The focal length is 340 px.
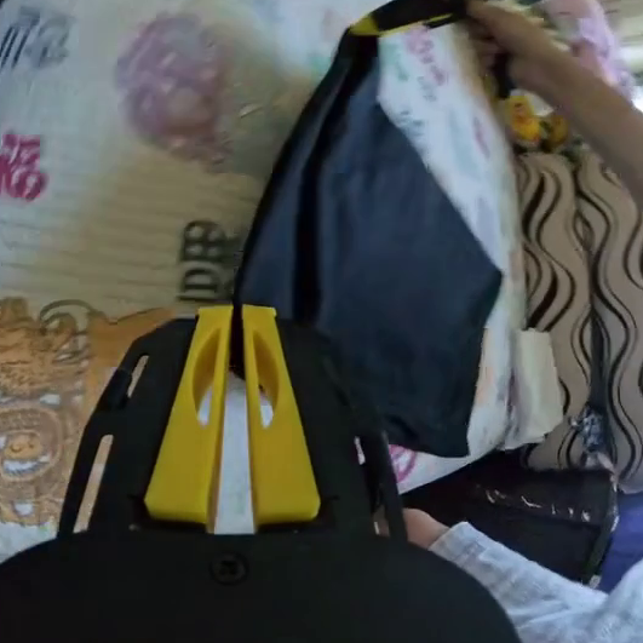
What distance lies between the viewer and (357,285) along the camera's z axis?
1.068ft

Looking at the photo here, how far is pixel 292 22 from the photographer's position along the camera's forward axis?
284 millimetres

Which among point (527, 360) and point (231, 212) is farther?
point (527, 360)

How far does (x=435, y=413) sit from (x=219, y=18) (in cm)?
51.1

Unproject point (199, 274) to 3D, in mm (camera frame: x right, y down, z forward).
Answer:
(-84, -33, 223)

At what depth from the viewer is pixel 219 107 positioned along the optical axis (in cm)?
22.6

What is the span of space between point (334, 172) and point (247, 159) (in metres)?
0.089

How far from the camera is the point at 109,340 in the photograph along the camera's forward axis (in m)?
0.182

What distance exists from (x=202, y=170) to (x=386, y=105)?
293 millimetres

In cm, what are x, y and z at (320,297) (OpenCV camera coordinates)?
(-0.1, -2.0, 28.6)

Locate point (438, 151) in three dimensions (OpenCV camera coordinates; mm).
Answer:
(198, -260, 492)

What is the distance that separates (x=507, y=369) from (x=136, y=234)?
83.4 centimetres

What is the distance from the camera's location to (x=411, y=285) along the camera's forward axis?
0.395 meters

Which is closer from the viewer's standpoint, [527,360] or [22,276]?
[22,276]

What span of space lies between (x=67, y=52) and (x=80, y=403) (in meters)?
0.240

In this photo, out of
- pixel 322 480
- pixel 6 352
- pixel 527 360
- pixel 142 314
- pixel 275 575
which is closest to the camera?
pixel 275 575

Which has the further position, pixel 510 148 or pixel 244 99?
pixel 510 148

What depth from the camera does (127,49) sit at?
0.167 meters

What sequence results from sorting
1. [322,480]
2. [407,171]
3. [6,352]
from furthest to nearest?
[407,171], [6,352], [322,480]

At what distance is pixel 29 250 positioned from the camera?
0.465 feet

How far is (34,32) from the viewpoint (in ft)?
0.377

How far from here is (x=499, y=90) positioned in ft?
2.659

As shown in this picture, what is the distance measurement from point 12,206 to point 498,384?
0.836 meters
